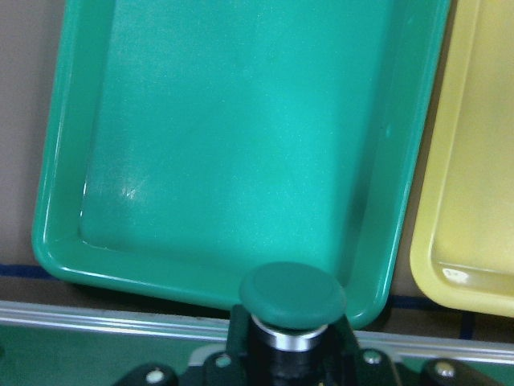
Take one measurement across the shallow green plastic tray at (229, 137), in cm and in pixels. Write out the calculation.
Real size ≈ 24.8 cm
Edge pixels: (50, 113), (414, 165)
Size in pixels = √((414 − 50)² + (165 − 113)²) = 368 px
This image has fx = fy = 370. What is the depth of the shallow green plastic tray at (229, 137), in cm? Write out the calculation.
Depth = focal length × real size ÷ size in pixels = 370 × 24.8 ÷ 368 = 24.9 cm
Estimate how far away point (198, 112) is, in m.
0.274
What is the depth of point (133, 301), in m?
0.284
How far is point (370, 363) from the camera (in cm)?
11.0
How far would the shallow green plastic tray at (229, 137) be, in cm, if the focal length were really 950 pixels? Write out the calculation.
Depth = focal length × real size ÷ size in pixels = 950 × 24.8 ÷ 368 = 64.0 cm
